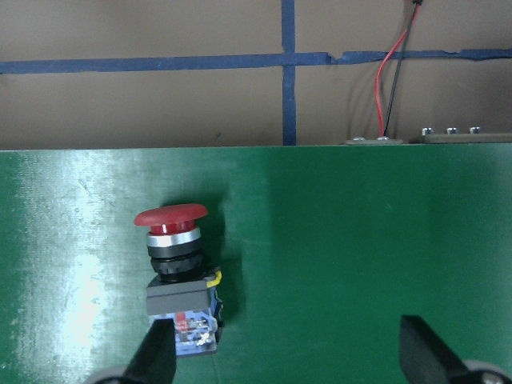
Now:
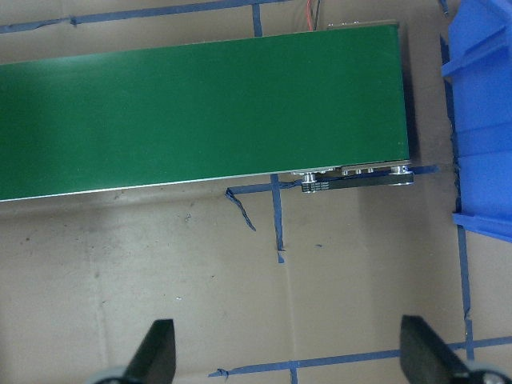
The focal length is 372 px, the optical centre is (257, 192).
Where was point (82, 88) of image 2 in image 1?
out of view
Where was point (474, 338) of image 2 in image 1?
out of view
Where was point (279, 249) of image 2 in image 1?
out of view
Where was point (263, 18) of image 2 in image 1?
[300, 92]
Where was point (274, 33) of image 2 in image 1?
[316, 117]
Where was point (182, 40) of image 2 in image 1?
[163, 116]
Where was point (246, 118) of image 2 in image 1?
[255, 291]
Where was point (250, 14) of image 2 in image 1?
[279, 82]
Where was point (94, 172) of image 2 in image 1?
out of view
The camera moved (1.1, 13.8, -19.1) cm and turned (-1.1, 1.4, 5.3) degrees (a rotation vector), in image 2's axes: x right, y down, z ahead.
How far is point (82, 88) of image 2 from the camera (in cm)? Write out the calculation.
Match in image 1: out of view, so can't triangulate
Depth by eye: about 41.2 cm
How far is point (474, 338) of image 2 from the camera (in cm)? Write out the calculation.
Match in image 1: out of view, so can't triangulate
Depth by eye: about 49.3 cm
